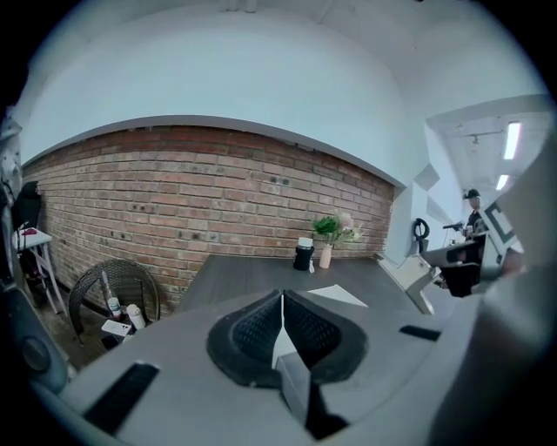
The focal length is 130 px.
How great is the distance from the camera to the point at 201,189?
606 mm

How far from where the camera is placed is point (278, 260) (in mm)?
715

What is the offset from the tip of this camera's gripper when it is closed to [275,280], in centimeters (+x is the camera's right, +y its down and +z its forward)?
(-3.1, 18.0, 39.9)

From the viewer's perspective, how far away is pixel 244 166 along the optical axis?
652mm

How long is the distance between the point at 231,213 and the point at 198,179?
24.8cm

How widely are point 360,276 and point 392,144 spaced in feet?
3.385

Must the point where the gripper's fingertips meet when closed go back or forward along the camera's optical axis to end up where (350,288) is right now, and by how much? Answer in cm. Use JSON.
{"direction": "forward", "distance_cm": 38.2}

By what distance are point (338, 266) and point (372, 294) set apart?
0.289m

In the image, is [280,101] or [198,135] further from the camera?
[198,135]

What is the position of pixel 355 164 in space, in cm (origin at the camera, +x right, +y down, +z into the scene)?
(50.0, -40.2, 77.3)

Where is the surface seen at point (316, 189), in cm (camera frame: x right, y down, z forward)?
(21.7, -21.1, 78.0)

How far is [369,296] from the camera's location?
432mm

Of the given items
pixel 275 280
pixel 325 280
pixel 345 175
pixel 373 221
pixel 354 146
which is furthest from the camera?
pixel 373 221

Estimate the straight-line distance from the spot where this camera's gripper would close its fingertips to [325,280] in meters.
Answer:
0.525

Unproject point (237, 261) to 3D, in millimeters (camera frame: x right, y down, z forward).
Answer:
(-220, 191, 626)

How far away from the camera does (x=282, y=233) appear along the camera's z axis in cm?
75.5

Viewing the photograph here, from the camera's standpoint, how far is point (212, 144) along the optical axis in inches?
23.13

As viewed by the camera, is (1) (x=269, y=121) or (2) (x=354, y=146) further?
(2) (x=354, y=146)

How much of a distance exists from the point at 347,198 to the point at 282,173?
1.611 ft

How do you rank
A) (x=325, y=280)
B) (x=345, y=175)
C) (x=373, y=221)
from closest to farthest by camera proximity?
(x=325, y=280)
(x=345, y=175)
(x=373, y=221)

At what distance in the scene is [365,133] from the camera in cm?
67.4

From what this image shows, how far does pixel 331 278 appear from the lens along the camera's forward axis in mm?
581

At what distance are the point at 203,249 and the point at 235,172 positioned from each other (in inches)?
17.71

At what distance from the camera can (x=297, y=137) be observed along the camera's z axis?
60.0 cm

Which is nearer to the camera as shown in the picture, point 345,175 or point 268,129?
point 268,129

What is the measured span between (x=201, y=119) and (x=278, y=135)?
1.267 ft

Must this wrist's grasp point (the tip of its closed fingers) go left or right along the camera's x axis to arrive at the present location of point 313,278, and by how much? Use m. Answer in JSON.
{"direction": "right", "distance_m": 0.141}
